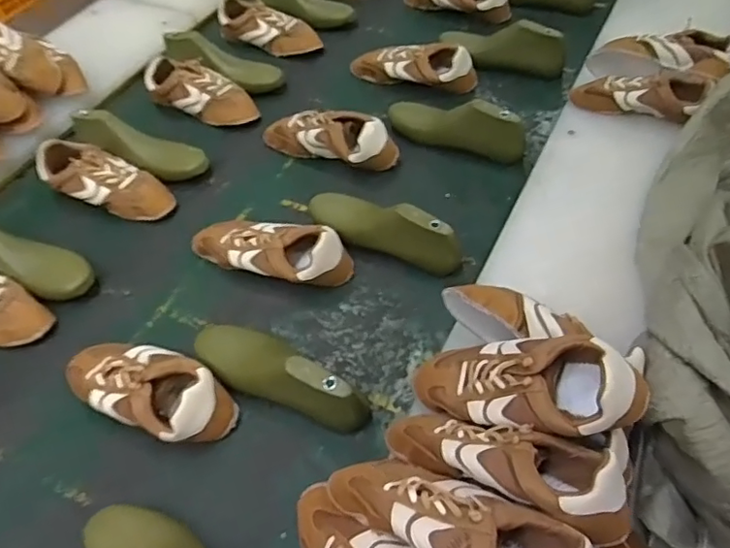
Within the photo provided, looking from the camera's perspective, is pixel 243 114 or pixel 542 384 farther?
pixel 243 114

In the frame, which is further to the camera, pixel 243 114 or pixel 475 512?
pixel 243 114

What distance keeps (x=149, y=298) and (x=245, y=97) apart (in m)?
0.452

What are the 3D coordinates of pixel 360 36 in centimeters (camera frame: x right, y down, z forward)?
(-0.7, -53.2, 130.2)

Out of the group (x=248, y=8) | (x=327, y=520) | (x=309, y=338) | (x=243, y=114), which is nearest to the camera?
(x=327, y=520)

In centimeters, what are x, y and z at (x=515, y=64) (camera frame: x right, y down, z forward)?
(29.8, -41.3, 110.9)

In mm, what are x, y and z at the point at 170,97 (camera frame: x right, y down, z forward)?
(-371, -339, 1152)

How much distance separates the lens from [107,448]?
0.750 m

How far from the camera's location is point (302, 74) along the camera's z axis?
1.229m

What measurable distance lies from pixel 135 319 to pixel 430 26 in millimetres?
909

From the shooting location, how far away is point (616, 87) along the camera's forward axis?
929 mm

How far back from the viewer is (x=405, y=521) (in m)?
0.457

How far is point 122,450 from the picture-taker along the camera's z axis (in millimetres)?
746

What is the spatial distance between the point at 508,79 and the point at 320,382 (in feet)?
2.538

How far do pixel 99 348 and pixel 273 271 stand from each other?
0.836 ft

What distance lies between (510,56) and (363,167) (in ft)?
1.275

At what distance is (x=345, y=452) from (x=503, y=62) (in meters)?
0.822

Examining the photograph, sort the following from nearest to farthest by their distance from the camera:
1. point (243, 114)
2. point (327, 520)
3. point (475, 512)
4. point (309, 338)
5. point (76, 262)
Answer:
point (475, 512)
point (327, 520)
point (309, 338)
point (76, 262)
point (243, 114)

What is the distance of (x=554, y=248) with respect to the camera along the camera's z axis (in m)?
0.799

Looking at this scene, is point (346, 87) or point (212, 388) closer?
point (212, 388)

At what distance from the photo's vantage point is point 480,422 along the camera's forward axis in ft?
1.862

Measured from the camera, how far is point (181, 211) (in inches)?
39.47

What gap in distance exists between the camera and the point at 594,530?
0.454 metres
